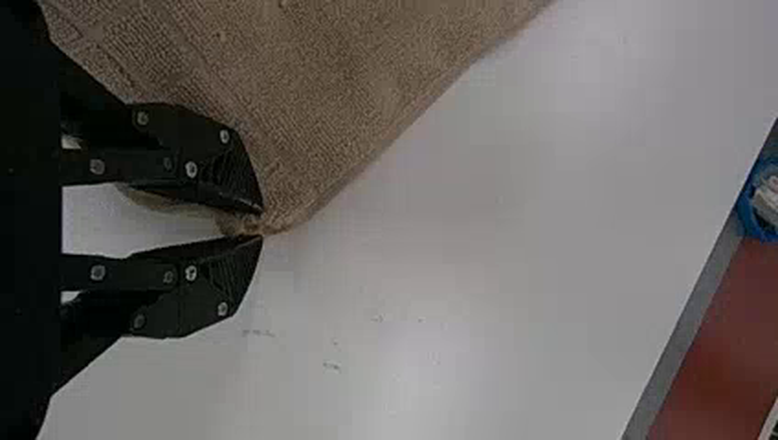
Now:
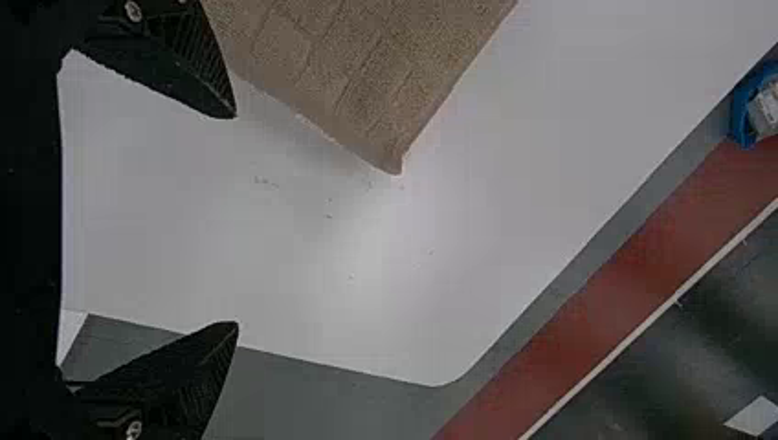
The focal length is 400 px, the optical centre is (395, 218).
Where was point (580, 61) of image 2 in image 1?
[588, 156]
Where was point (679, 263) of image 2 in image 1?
[756, 381]
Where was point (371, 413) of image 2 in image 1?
out of view
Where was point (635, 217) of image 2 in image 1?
[683, 332]
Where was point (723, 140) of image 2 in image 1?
[742, 238]
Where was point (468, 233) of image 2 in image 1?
[512, 368]
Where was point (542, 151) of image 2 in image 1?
[573, 256]
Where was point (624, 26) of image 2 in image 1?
[622, 119]
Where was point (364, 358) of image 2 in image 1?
out of view
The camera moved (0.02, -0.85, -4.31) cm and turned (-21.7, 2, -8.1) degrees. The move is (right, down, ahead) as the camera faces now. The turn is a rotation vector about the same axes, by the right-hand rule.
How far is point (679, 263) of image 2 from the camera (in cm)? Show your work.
In image 1: (756, 381)
Lens distortion: small
Without the rotation = (756, 381) rotated by (21.7, -2, 8.1) degrees = (687, 261)
Parallax in x = 687 - 679 = 8 px, too small to triangulate
Depth ≈ 223.7 cm
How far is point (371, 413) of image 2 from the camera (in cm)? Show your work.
In image 1: out of view, so can't triangulate
Depth ≈ 187.9 cm
